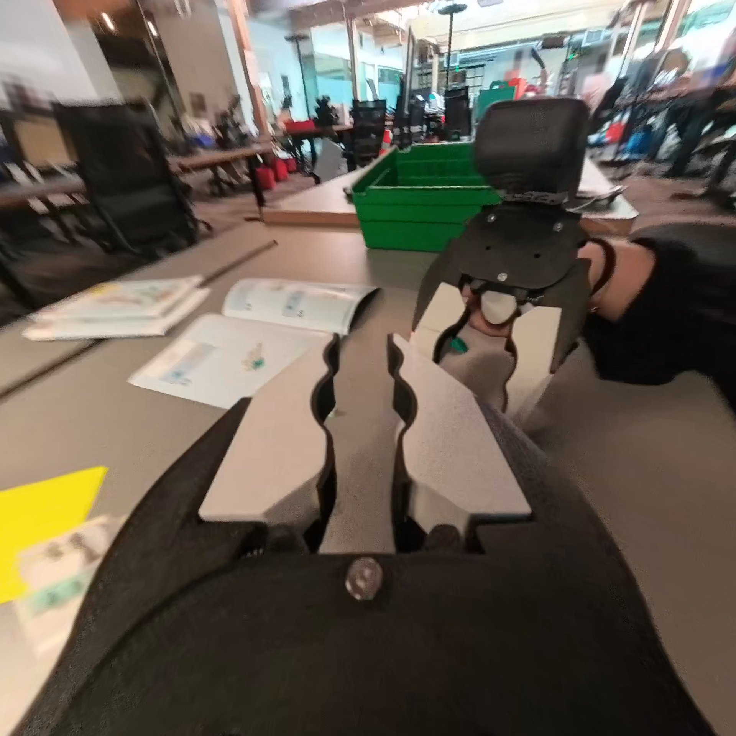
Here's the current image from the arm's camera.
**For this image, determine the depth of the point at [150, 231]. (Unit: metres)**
~1.776 metres

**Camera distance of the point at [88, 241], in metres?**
~3.392 metres

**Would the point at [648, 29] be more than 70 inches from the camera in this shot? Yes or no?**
yes

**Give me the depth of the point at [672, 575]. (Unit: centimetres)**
~15.0 centimetres

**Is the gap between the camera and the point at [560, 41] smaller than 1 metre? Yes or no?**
no

